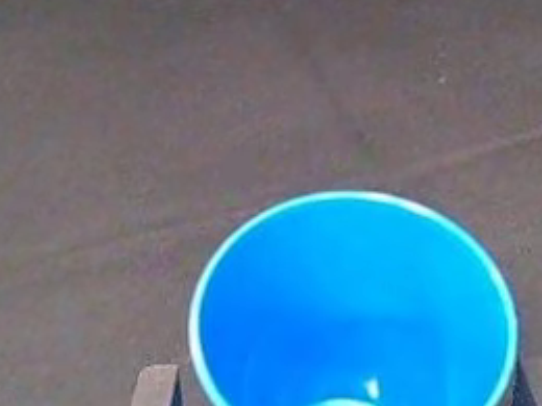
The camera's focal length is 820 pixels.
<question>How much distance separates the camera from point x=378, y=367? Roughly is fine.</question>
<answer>It's 225 mm away.</answer>
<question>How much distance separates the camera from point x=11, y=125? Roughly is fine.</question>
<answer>It's 321 mm away.</answer>
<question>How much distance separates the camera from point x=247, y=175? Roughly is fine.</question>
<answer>It's 299 mm away.</answer>
